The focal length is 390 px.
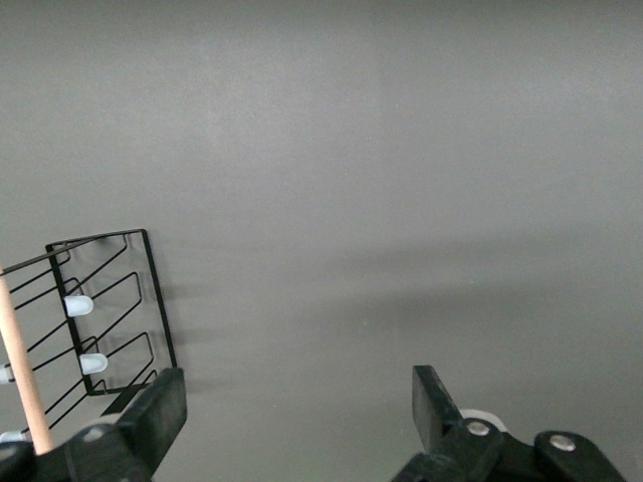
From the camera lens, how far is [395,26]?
18.56 inches

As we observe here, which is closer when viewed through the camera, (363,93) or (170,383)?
(170,383)

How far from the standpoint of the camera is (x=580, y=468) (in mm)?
87

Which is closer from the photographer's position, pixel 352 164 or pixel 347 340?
pixel 352 164

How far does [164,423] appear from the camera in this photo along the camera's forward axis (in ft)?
0.429

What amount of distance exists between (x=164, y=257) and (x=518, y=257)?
1.588ft

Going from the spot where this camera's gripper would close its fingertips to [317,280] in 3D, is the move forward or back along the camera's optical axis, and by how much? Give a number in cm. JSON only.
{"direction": "forward", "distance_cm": 37.1}

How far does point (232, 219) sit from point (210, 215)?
0.097ft

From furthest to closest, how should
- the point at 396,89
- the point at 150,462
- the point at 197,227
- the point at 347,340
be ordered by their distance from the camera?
the point at 347,340 > the point at 197,227 > the point at 396,89 > the point at 150,462

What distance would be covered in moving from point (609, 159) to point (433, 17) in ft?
0.964

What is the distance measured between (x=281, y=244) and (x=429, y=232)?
0.652 ft

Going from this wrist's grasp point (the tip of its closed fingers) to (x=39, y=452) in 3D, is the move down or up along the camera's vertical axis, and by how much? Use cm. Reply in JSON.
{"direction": "down", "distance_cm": 14.4}

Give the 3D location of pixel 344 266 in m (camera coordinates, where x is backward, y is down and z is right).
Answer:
(-0.531, 0.029, 0.026)

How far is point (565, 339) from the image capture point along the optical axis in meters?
0.557

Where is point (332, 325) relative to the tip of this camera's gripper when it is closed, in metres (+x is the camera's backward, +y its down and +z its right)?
(-0.384, 0.051, 0.021)

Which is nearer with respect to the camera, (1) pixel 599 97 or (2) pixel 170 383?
(2) pixel 170 383

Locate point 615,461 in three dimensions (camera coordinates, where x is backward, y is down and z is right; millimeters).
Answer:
(-596, 333, 448)

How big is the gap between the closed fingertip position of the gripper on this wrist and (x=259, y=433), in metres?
0.480

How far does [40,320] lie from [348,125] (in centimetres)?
50.4

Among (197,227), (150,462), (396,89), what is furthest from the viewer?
(197,227)

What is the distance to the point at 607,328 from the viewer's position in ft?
1.817

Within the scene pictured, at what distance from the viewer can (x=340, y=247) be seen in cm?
52.6

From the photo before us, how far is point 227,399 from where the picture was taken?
570mm

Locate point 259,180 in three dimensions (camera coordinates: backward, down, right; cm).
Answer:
(-50.7, -8.5, -8.4)

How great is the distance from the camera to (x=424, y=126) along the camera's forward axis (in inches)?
19.49

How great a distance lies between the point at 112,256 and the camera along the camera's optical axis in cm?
52.5

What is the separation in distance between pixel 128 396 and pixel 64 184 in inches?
12.16
